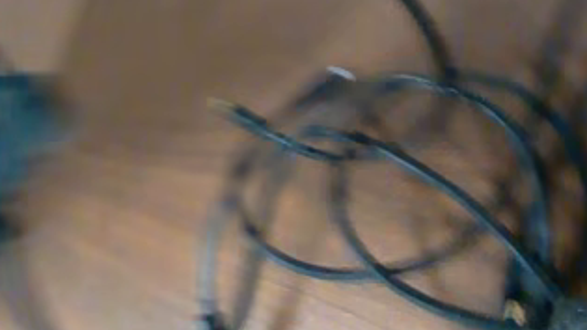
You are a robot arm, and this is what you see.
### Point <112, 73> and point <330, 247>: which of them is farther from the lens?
point <112, 73>

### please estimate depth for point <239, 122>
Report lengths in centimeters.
47

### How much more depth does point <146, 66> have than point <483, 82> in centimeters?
34

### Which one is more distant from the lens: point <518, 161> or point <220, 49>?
point <220, 49>

